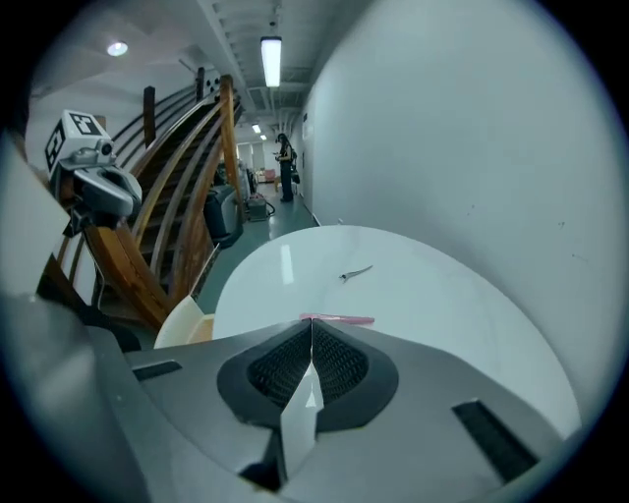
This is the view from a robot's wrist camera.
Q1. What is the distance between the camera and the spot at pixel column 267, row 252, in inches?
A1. 14.1 inches.

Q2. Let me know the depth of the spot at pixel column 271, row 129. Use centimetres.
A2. 338.6 centimetres.

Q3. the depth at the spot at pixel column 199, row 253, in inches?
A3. 46.8 inches.

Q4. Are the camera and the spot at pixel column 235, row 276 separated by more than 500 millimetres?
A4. Nope.

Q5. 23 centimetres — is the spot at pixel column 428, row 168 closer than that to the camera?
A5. Nope.

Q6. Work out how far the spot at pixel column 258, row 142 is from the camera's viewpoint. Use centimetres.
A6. 357.6 centimetres.

